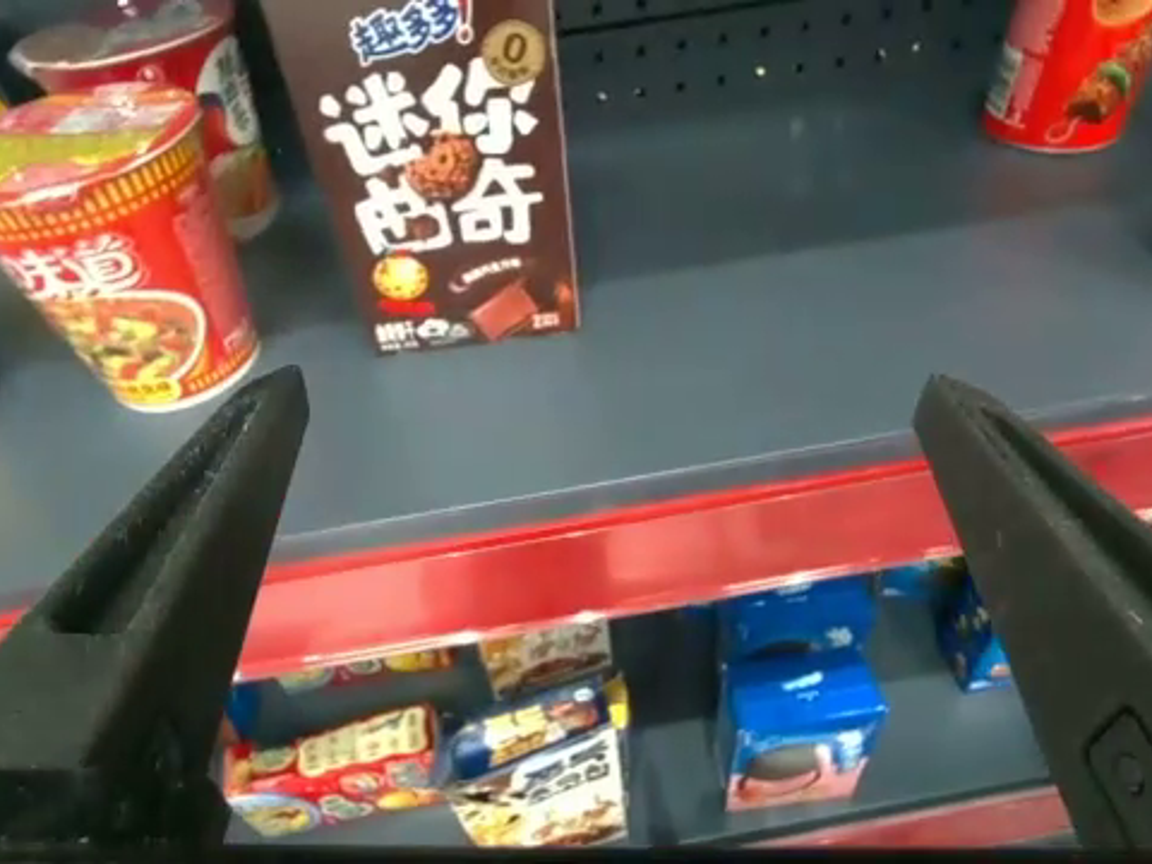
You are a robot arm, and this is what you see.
depth order the red can located at column 1081, row 46 vs the chips can located at column 73, row 181 - farther:
red can
estimated width of the chips can located at column 73, row 181 (millimeters):
74
